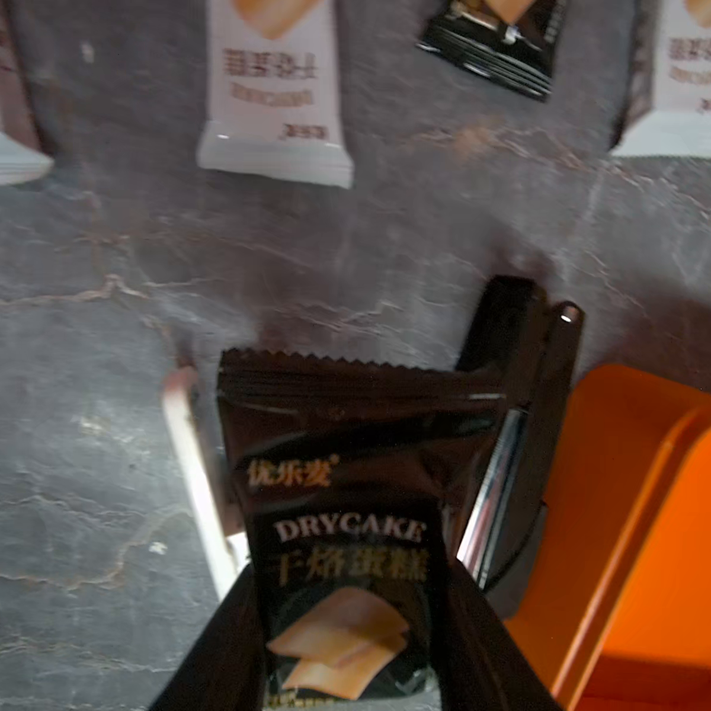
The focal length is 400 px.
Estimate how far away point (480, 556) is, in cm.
17.7
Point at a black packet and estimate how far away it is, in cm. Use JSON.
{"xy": [505, 53], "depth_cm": 14.8}
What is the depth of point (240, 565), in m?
0.15
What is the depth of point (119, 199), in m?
0.15
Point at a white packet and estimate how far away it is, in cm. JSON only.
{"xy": [272, 131], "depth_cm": 13.8}
